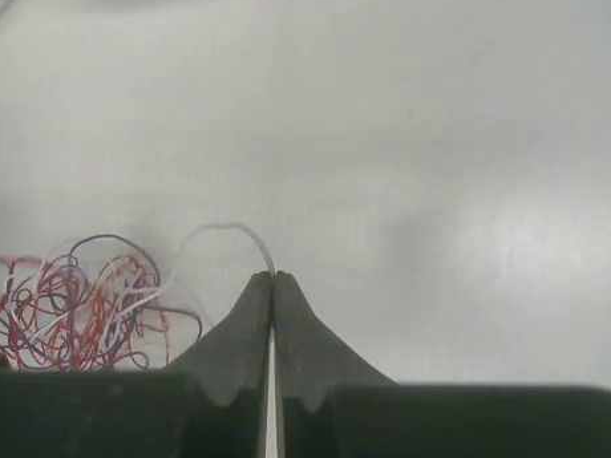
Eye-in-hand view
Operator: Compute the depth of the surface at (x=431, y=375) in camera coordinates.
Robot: 34.2 centimeters
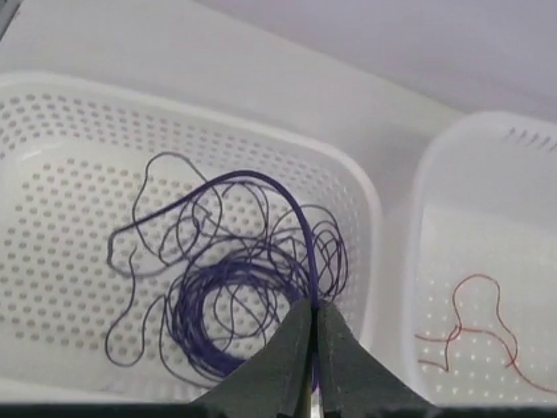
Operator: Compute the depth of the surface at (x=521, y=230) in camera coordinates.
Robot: 56.7 centimeters
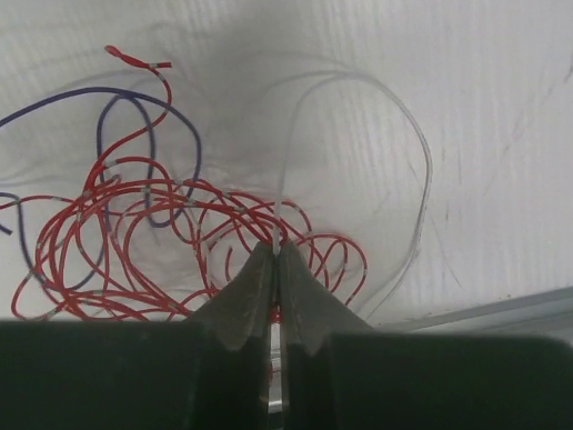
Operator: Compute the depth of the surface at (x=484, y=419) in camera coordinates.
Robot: 2.9 centimeters
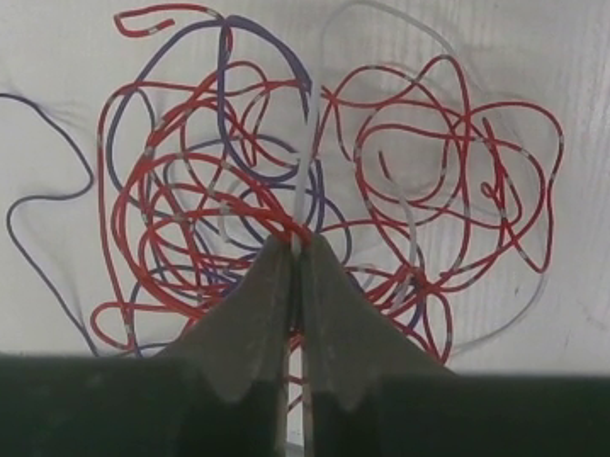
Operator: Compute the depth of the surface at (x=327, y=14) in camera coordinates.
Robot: 25.4 centimeters
